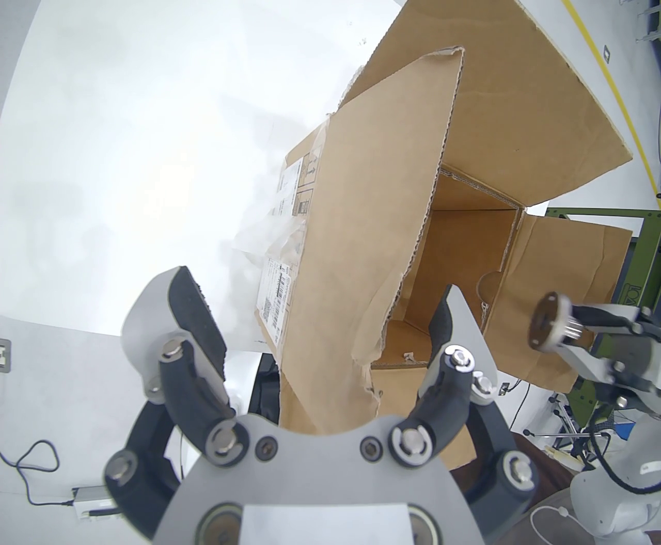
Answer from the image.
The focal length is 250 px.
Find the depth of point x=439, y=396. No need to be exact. Estimated at 0.07 metres.
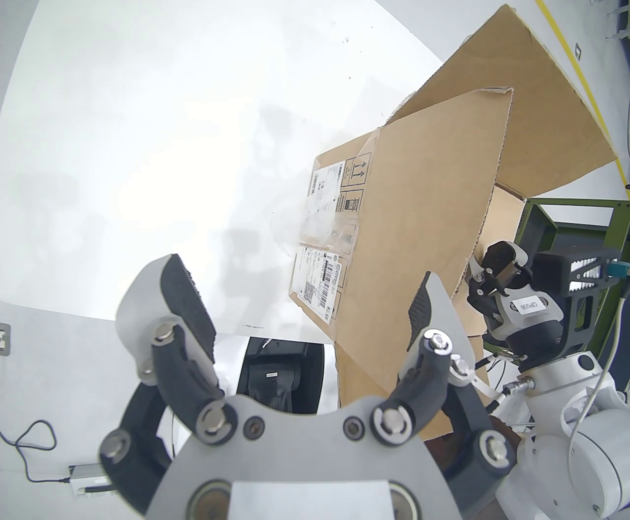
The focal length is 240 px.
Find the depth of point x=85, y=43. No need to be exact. Estimated at 0.24 metres.
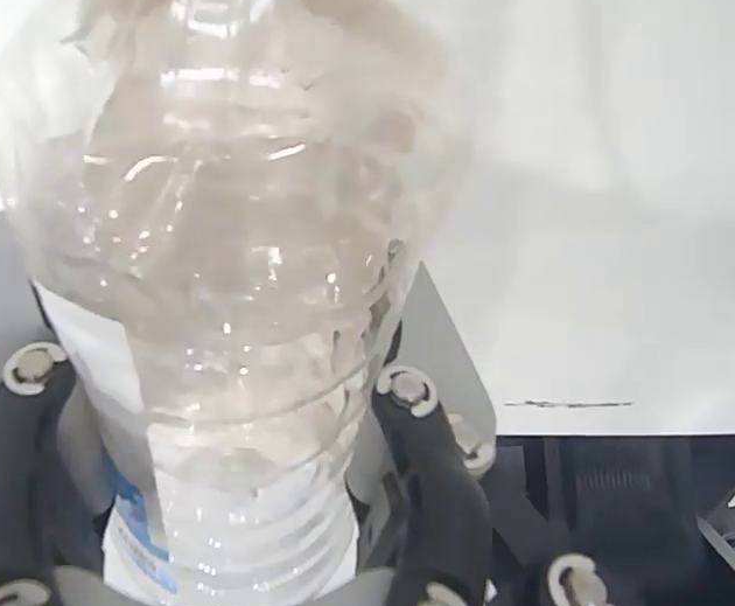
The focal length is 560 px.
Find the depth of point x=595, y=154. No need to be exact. Estimated at 0.12 metres.
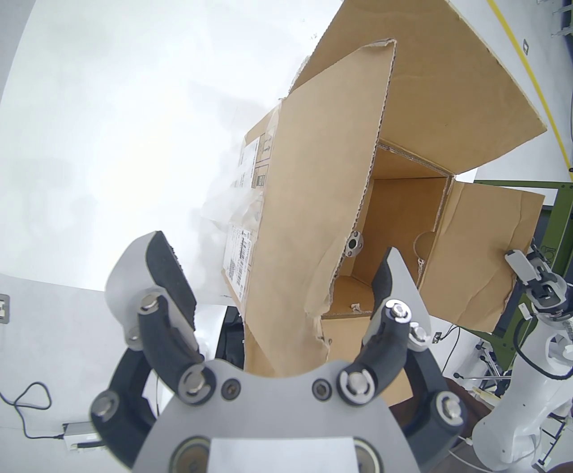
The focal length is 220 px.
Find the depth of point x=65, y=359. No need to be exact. Estimated at 0.34 metres.
